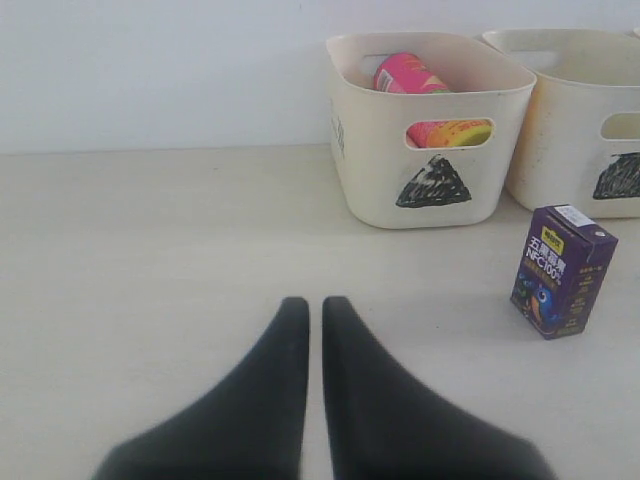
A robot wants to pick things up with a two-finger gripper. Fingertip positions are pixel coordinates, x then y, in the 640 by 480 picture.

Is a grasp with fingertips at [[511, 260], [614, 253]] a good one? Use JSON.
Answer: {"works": true}

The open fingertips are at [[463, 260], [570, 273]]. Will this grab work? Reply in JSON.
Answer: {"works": false, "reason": "finger_hits_object"}

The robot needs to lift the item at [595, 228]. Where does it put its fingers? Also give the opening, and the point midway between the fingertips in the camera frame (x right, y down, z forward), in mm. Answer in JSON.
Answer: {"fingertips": [[512, 239], [613, 284]], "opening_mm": 74, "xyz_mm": [175, 31, 360]}

